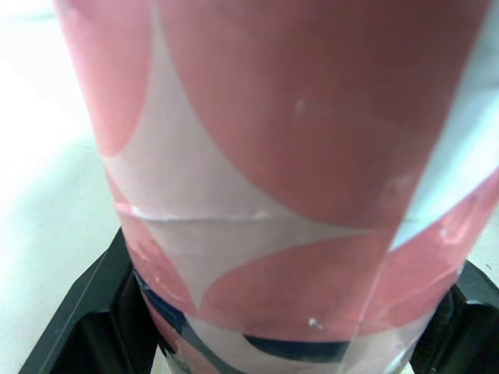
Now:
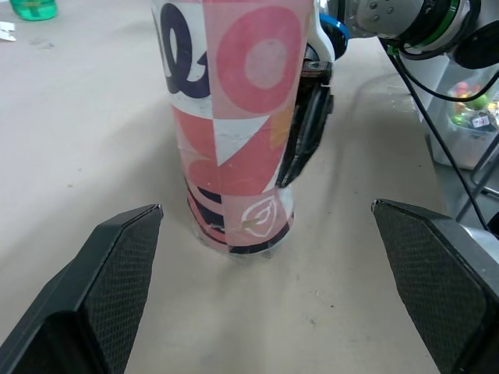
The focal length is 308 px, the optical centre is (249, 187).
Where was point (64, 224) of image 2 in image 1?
out of view
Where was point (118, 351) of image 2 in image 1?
on the gripper
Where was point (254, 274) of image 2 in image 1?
out of view
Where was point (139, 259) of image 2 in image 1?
on the gripper
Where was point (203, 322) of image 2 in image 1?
out of view
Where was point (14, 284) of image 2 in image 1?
out of view
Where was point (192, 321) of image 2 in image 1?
out of view
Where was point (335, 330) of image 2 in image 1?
out of view
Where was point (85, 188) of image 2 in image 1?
out of view
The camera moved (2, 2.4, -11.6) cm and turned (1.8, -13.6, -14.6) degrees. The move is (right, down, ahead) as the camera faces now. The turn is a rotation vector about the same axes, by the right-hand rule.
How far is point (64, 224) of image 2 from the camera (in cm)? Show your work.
Match in image 1: out of view, so can't triangulate
Depth ~ 18.8 cm
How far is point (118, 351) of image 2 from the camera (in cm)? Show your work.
Match in image 1: it moves with the camera, so can't triangulate
Depth ~ 6.7 cm
